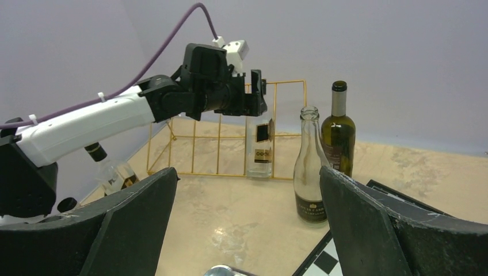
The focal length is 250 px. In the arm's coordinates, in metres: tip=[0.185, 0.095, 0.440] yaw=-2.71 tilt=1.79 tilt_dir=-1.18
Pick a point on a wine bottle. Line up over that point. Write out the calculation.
Wine bottle: pixel (312, 159)
Spot straight below the gripper: below the image
Offset right in the image ≈ 0.082 m
Offset up in the image ≈ 0.256 m
Image right, in the arm's axes = (cos(yaw), sin(yaw)) = (cos(-2.71), sin(-2.71)) = (-0.908, -0.418)
Image up, in the arm's axes = (-sin(yaw), cos(yaw)) = (0.418, -0.908)
Move = offset right × image right + offset up × image up = 0.082 × (-0.908, -0.418) + 0.256 × (0.418, -0.908) = (0.033, -0.267) m
New position = tip + move = (0.185, 0.095) + (0.033, -0.267) = (0.218, -0.172) m
Distance to move = √(0.033² + (-0.267)²) = 0.269 m
Already lined up (within 0.02 m)? 0.269 ≥ 0.02, so no
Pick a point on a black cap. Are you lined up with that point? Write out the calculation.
Black cap: pixel (339, 85)
Spot straight below the gripper: below the image
Offset right in the image ≈ 0.158 m
Offset up in the image ≈ 0.349 m
Image right, in the arm's axes = (cos(yaw), sin(yaw)) = (cos(-2.71), sin(-2.71)) = (-0.908, -0.418)
Image up, in the arm's axes = (-sin(yaw), cos(yaw)) = (0.418, -0.908)
Move = offset right × image right + offset up × image up = 0.158 × (-0.908, -0.418) + 0.349 × (0.418, -0.908) = (0.002, -0.383) m
New position = tip + move = (0.185, 0.095) + (0.002, -0.383) = (0.187, -0.288) m
Distance to move = √(0.002² + (-0.383)²) = 0.383 m
Lined up (within 0.02 m)? 0.383 ≥ 0.02, so no
